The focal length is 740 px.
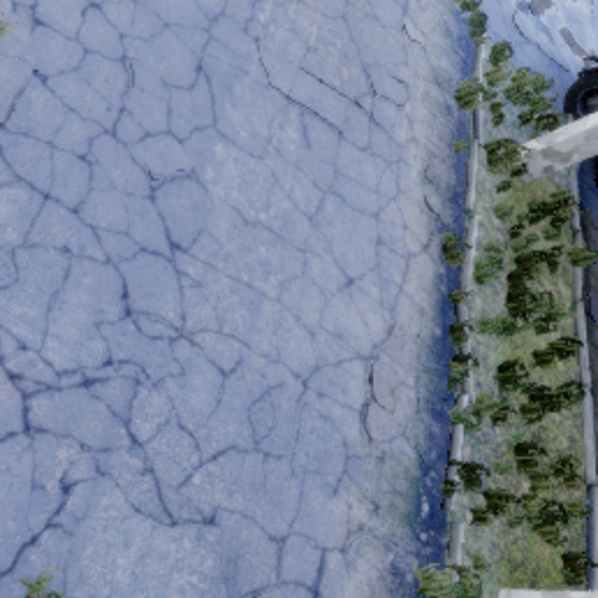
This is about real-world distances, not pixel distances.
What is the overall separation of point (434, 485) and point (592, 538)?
3.23 metres

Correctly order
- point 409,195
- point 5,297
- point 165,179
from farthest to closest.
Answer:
point 409,195 → point 165,179 → point 5,297

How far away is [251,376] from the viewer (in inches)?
313

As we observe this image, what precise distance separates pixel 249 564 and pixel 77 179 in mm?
3944

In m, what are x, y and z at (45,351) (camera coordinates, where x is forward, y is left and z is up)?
(6.41, 2.20, -0.42)

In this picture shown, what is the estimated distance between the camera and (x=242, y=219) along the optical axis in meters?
8.38

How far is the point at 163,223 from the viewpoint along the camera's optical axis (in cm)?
759

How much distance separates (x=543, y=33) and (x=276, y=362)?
37.7ft

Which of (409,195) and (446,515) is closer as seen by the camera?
(446,515)

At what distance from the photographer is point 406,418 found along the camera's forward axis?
9459mm

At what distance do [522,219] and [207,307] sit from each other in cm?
690

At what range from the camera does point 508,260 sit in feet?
39.9

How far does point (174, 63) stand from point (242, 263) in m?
2.46

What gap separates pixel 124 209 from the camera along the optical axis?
729 cm

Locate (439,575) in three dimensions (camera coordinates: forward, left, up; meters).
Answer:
(8.74, -1.44, -2.85)

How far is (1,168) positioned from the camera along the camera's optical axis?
6.46m

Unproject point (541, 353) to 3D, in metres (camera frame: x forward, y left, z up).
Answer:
(11.70, -3.55, -0.70)

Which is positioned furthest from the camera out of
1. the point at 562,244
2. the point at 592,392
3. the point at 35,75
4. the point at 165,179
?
the point at 562,244

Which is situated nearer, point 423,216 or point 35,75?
point 35,75

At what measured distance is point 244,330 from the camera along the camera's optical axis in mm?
8021

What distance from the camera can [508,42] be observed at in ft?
45.1

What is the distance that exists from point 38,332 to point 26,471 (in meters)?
1.11

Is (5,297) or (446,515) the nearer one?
(5,297)
